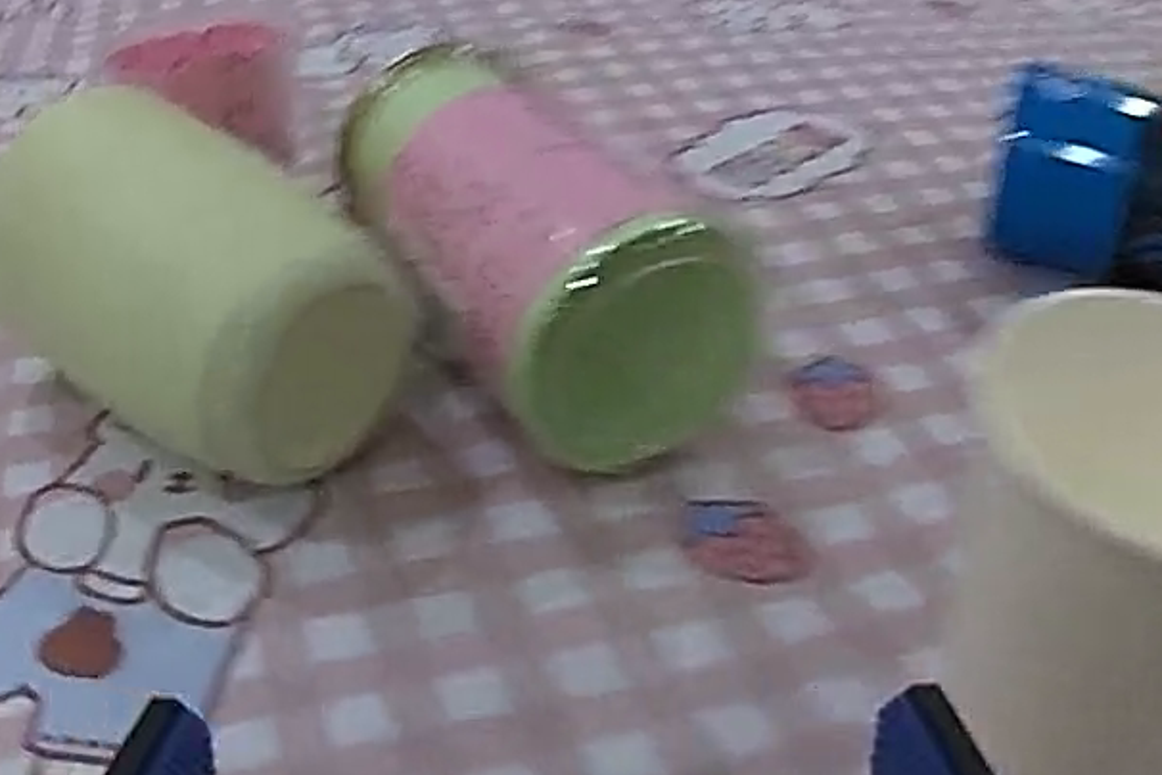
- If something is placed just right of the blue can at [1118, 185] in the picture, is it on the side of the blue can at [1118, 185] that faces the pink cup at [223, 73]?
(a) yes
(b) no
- b
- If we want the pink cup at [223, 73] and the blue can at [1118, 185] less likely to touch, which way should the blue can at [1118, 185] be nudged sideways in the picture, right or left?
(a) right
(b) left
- a
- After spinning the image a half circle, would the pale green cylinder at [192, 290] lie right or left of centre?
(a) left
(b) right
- b
